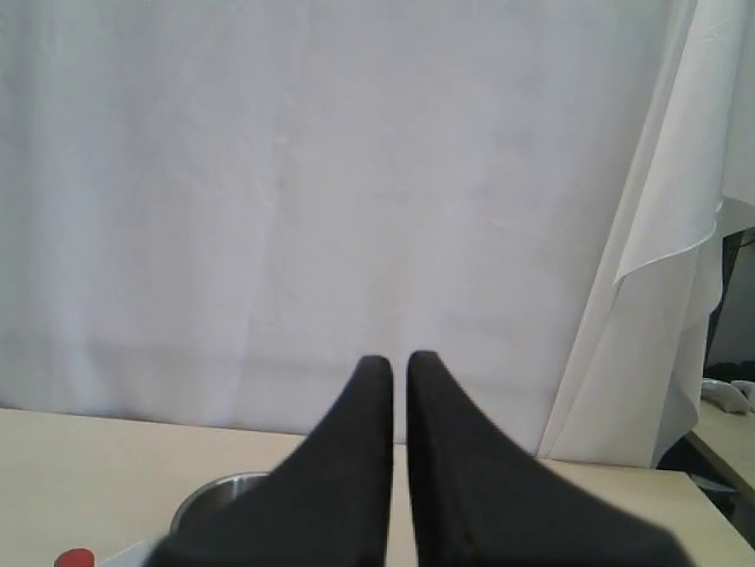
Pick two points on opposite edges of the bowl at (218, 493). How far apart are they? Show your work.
Physical size ≈ 11.3 cm
Opposite edges: (173, 520), (253, 472)
Size in the image = √((253 - 173)² + (520 - 472)²) = 93 px
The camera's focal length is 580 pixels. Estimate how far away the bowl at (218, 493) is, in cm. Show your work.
Distance = focal length · physical size / size in the image = 580 · 11.3 / 93 = 70.5 cm
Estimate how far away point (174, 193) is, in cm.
79.3
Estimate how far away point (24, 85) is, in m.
0.749
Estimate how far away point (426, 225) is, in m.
0.817
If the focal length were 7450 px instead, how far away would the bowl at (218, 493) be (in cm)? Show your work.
Distance = focal length · physical size / size in the image = 7450 · 11.3 / 93 = 905.2 cm
